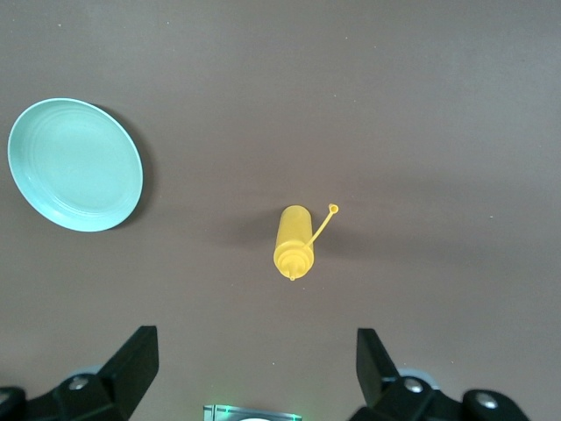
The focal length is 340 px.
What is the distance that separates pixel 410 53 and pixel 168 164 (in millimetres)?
377

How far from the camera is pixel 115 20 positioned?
1.481 ft

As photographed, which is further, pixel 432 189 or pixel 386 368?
pixel 432 189

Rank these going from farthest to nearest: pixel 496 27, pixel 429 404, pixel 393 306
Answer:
pixel 393 306
pixel 496 27
pixel 429 404

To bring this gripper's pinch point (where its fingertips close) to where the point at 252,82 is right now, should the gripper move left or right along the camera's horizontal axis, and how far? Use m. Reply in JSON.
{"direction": "left", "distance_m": 0.031}

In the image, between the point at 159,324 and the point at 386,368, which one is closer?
the point at 386,368

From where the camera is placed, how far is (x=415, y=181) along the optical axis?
0.51 metres

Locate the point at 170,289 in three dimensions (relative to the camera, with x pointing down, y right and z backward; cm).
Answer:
(13.6, -19.5, -58.7)

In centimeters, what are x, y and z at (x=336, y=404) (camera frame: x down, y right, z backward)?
(37.9, 10.5, -66.1)

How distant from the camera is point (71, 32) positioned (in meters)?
0.46

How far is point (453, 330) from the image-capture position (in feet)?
1.94

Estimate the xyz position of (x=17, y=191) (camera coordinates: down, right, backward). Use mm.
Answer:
(-32, -426, -539)

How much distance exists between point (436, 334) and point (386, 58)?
46.5cm

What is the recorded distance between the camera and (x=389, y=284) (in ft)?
1.85

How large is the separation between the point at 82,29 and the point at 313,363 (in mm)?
647

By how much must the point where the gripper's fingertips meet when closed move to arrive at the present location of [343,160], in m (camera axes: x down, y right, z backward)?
(-0.134, 0.100, -0.336)

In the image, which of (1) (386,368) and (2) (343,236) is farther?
(2) (343,236)

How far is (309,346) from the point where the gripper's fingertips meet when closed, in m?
0.49

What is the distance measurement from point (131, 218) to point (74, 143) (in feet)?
0.45

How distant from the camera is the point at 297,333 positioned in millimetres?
607

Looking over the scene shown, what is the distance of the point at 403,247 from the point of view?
0.54 m

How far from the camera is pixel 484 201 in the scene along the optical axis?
51.1 centimetres

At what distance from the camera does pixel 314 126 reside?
486mm

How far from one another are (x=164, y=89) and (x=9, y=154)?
0.816ft

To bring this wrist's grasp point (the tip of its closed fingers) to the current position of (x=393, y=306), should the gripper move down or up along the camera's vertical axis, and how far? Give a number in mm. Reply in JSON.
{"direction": "down", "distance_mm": 102}

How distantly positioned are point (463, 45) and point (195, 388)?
73.5cm

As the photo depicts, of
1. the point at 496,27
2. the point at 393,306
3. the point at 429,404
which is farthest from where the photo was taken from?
the point at 393,306
